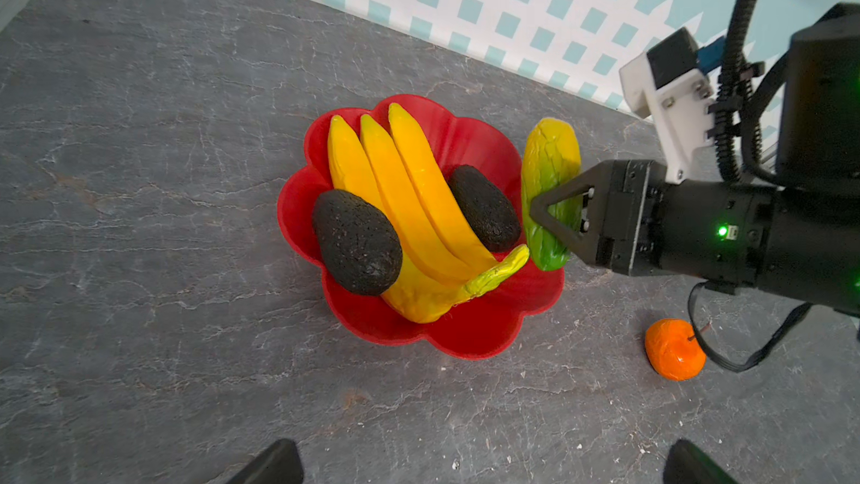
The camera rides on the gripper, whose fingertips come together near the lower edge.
- camera to the small orange at column 676, row 348 distance pls
Round it.
- Approximately 38 centimetres.
- Looking at the image, how far left or right of the fingertips is the small orange at column 676, row 348? Round it.
- Right by 21 centimetres.
